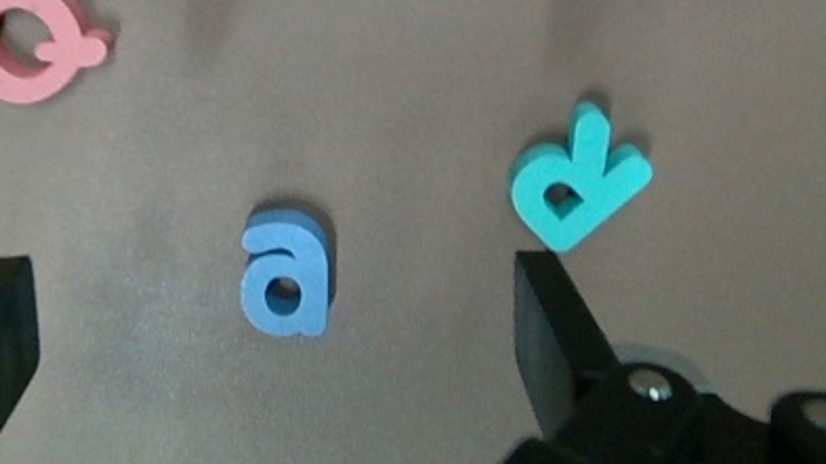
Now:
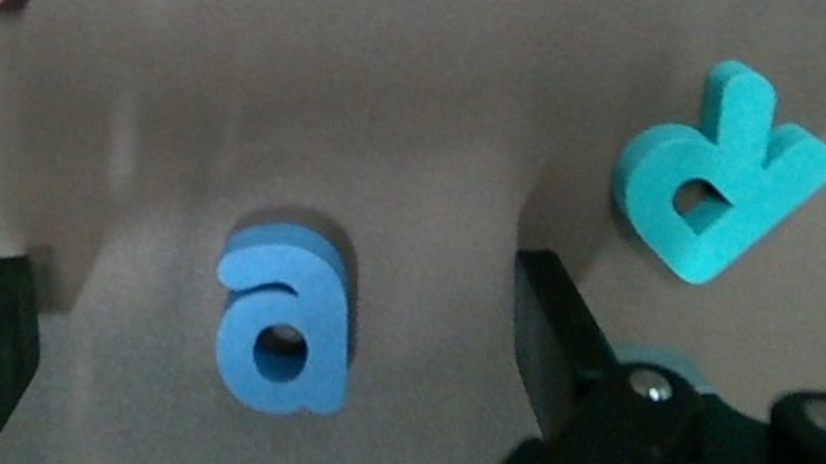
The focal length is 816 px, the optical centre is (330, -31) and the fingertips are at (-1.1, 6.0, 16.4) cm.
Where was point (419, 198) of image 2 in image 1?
[378, 193]
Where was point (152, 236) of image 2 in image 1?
[198, 215]
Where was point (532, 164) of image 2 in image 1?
[454, 172]
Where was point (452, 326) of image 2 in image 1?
[401, 279]
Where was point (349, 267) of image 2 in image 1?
[330, 239]
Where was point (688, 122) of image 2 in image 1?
[553, 145]
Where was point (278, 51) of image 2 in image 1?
[283, 94]
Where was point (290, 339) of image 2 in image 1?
[289, 287]
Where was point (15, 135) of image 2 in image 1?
[107, 148]
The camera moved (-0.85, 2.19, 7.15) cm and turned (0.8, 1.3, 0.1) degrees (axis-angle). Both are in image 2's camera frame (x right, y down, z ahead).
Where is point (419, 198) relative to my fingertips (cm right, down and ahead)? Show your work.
Same point in image 1: (378, 193)
Lens distortion: small
Corrected for the turn = (378, 193) rotated by (-0.8, -1.3, -0.1) degrees = (360, 205)
Disparity in x = 360 - 419 = -59 px
Pixels from centre = 360 - 330 = 30 px
Depth = (focal length * move right - pixels from centre * move ahead) / disparity = (816 * (-0.85) - 30 * 7.15) / (-59) = (-693.6 - 214.5) / (-59) = -908.1 / (-59) = 15.4 cm
Right of the camera = (x - centre x) * depth / focal length = (419 - 330) * 15.4 / 816 = 1.7 cm
Down from the camera = (y - centre y) * depth / focal length = (198 - (-31)) * 15.4 / 816 = 4.3 cm
Offset = (right, down, depth) - fingertips = (1.7, 4.3, 15.4) - (-1.1, 6.0, 16.4) = (2.8, -1.7, -1.0) cm
Between the fingers? maybe
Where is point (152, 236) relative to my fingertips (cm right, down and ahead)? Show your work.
Same point in image 1: (198, 215)
Lens distortion: small
Corrected for the turn = (198, 215) rotated by (-0.8, -1.3, -0.1) degrees = (179, 229)
Disparity in x = 179 - 152 = 27 px
Pixels from centre = 179 - 330 = -151 px
Depth = (focal length * move right - pixels from centre * move ahead) / disparity = (816 * (-0.85) - (-151) * 7.15) / 27 = (-693.6 - (-1079.65)) / 27 = 386.05 / 27 = 14.3 cm
Right of the camera = (x - centre x) * depth / focal length = (152 - 330) * 14.3 / 816 = -3.1 cm
Down from the camera = (y - centre y) * depth / focal length = (236 - (-31)) * 14.3 / 816 = 4.7 cm
Offset = (right, down, depth) - fingertips = (-3.1, 4.7, 14.3) - (-1.1, 6.0, 16.4) = (-2.0, -1.3, -2.1) cm
Between the fingers? maybe
